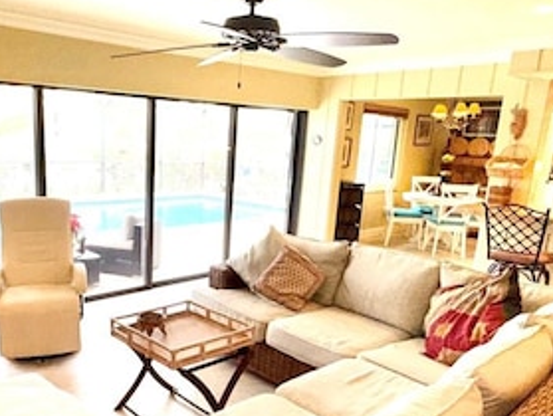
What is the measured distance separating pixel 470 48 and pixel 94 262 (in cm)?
393

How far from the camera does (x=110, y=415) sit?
2.56 m

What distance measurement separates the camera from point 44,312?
304 centimetres

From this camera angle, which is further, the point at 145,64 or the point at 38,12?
the point at 145,64

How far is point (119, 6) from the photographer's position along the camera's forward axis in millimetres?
3333

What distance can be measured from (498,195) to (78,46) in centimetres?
378

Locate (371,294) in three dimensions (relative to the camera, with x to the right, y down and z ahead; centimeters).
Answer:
(56, 57, 326)

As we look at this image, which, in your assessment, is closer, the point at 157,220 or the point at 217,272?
the point at 217,272

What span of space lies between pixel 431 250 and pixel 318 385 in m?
5.59

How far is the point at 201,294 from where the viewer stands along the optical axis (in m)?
3.44

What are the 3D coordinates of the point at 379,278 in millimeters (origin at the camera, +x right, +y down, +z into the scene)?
(606, 465, 3260)

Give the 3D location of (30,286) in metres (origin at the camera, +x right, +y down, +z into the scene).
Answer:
(-1.80, 0.57, 3.30)

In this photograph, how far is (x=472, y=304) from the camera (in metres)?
2.72

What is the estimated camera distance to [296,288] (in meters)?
3.34

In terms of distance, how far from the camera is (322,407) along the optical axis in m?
2.11

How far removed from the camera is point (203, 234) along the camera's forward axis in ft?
19.2

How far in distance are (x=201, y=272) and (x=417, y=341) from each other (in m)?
2.96

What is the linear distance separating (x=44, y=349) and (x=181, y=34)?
2.82m

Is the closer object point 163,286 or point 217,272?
point 217,272

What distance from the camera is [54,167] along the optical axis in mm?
3925

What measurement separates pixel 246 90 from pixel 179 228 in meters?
1.68

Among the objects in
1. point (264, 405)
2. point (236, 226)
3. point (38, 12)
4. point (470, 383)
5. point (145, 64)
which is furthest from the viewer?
point (236, 226)

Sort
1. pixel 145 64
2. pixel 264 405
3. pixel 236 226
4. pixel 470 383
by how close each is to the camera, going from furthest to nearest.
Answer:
pixel 236 226, pixel 145 64, pixel 264 405, pixel 470 383
